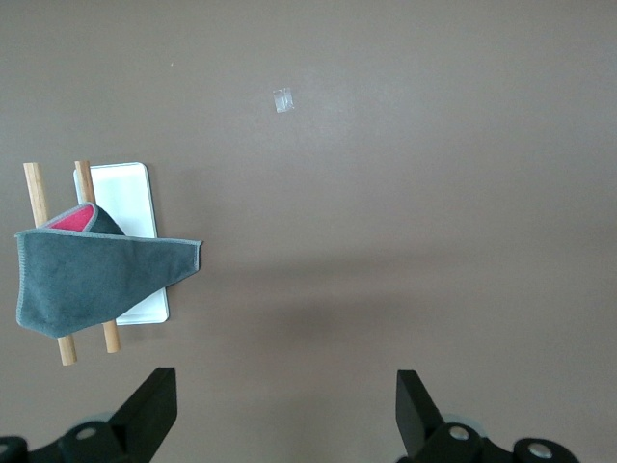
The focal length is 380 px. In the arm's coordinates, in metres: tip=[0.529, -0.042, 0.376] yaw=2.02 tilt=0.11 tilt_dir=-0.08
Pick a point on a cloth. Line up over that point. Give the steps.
Cloth: pixel (84, 274)
Where the gripper would land: (319, 229)
Offset right in the picture: about -0.276 m
Offset up in the picture: about -0.028 m
Picture right, in the arm's axes = (cos(yaw), sin(yaw)) = (cos(2.02), sin(2.02)) = (-0.434, 0.901)
Picture up, in the arm's axes = (-sin(yaw), cos(yaw)) = (-0.901, -0.434)
Move = offset right * picture right + offset up * picture up = -0.276 * (-0.434, 0.901) + (-0.028) * (-0.901, -0.434) = (0.145, -0.237) m
New position = tip + move = (0.529, -0.042) + (0.145, -0.237) = (0.674, -0.279) m
Length of the move = sqrt(0.145^2 + (-0.237)^2) = 0.278 m
Lined up to begin with (within 0.02 m)? 0.278 >= 0.02, so no
